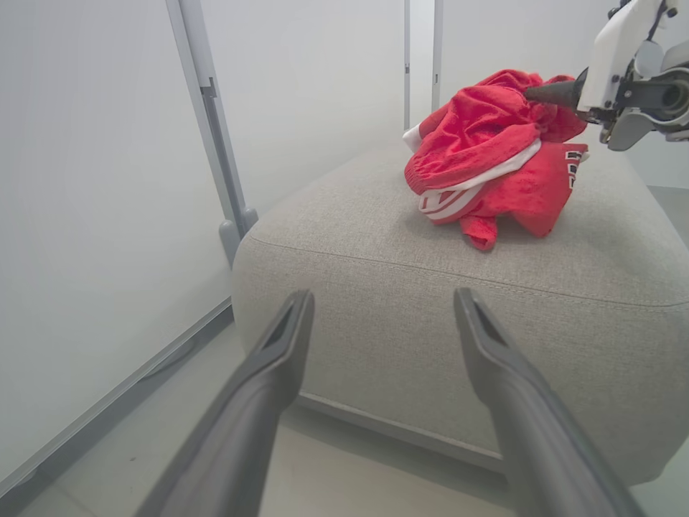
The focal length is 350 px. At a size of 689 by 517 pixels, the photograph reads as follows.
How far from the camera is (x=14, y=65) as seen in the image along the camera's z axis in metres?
0.447

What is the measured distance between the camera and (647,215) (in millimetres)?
358

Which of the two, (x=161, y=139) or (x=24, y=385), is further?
(x=161, y=139)

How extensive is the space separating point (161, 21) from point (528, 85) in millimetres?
578

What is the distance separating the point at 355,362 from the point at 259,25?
74.2cm

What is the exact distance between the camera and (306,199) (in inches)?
20.09

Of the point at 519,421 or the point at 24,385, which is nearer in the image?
the point at 519,421

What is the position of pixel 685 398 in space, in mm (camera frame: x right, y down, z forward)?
(306, 126, 265)

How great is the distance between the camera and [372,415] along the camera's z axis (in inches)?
17.78

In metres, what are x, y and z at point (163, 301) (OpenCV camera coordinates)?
(-0.330, 0.080, 0.679)

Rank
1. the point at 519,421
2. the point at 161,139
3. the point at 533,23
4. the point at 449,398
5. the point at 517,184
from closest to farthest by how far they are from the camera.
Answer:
the point at 519,421 < the point at 517,184 < the point at 449,398 < the point at 161,139 < the point at 533,23

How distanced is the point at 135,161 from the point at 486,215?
1.806 ft

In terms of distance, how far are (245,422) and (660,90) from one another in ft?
1.115

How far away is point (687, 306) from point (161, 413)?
0.784 metres

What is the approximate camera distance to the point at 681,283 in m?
0.278

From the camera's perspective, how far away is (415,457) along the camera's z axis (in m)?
0.519

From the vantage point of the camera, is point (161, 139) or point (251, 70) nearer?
point (161, 139)

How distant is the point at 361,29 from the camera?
3.688ft

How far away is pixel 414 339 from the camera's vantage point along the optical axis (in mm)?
361

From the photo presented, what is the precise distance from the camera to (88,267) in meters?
0.558

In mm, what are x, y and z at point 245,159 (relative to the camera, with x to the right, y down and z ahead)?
(-215, -217, 814)

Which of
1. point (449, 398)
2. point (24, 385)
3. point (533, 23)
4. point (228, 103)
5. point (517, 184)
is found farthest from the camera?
point (533, 23)

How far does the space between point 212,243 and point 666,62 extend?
0.749m
